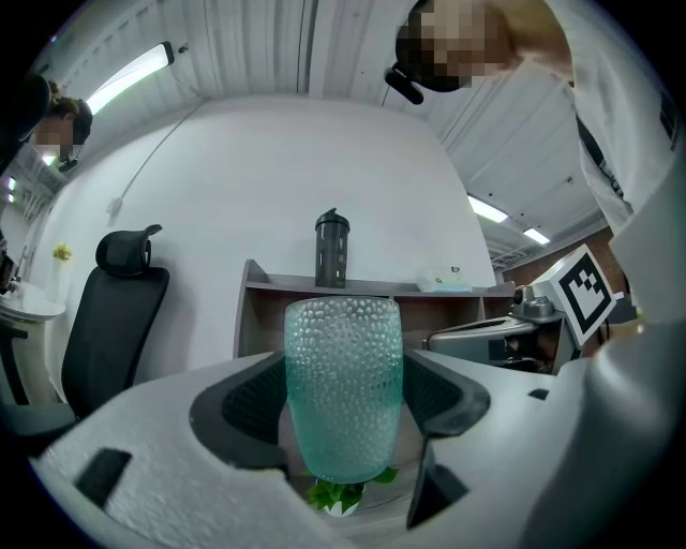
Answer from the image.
Prompt: So how far is the point at [258, 281] from the point at [429, 323]? (Unit: inches) Roughly is fine.
Response: 20 inches

Prompt: So how far is the point at [327, 332] from the point at [375, 311]? (Unit: inches) Roughly is fine.
Response: 1 inch

Prompt: So how far is the point at [312, 373] from the point at [345, 178]? (Unit: inches) Roughly is fine.
Response: 27 inches

